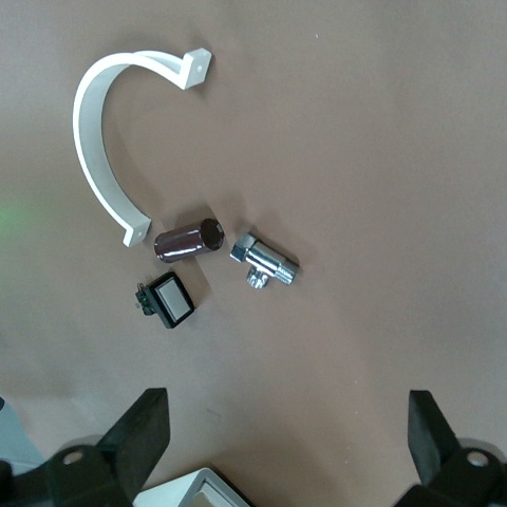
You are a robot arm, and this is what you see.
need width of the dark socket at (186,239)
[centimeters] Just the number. 2.7
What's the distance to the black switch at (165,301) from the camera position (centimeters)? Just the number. 40.8
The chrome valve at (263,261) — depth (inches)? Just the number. 13.7
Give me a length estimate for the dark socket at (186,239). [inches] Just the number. 2.7
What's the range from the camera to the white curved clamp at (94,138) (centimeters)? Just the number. 36.8
